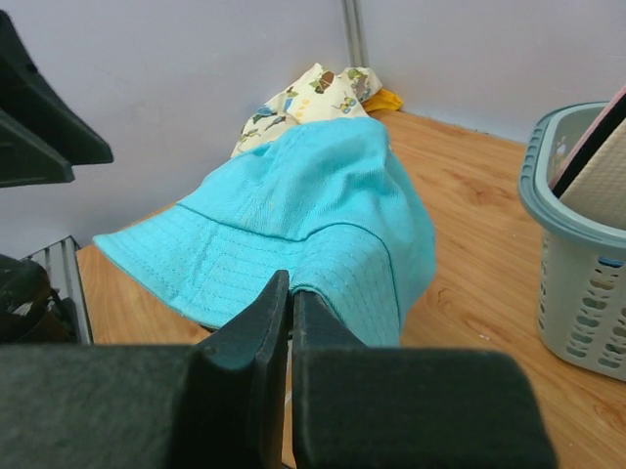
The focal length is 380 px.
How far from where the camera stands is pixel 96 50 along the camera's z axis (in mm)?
632

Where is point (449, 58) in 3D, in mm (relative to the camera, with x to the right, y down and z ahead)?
(259, -324, 703)

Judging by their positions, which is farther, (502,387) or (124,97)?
(124,97)

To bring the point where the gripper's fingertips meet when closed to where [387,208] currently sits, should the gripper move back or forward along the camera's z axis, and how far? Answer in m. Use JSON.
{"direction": "forward", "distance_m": 0.030}

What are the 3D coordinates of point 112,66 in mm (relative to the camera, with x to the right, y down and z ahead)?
(-343, -287, 654)

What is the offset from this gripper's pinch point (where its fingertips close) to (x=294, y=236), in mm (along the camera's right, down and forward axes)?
(0, -17, 20)

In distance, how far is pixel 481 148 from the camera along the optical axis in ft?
2.142

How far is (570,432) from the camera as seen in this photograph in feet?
0.975

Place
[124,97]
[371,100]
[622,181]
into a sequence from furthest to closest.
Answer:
[371,100]
[124,97]
[622,181]

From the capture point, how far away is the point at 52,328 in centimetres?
45.8

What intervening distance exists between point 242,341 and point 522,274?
43.0 cm

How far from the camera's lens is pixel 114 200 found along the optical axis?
0.749 metres

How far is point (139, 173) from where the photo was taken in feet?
2.469

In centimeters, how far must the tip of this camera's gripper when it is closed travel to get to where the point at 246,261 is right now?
3.3

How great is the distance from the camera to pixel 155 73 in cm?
69.3

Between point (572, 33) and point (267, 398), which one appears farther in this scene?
point (572, 33)

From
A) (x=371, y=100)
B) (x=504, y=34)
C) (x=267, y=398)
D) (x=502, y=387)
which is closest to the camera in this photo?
(x=502, y=387)

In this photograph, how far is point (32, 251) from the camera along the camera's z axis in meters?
0.705

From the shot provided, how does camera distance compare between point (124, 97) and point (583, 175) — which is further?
point (124, 97)

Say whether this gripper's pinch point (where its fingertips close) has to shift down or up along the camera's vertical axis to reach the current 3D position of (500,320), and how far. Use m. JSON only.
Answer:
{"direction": "down", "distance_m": 0.072}

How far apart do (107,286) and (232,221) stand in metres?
0.489

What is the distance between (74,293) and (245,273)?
1.780 ft

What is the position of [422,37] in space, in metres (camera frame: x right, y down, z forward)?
(0.217, -0.377, 0.731)

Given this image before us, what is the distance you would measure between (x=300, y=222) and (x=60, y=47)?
25.78 inches

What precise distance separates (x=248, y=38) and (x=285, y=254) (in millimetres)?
719

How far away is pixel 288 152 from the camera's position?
0.203 meters

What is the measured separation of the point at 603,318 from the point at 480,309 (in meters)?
0.134
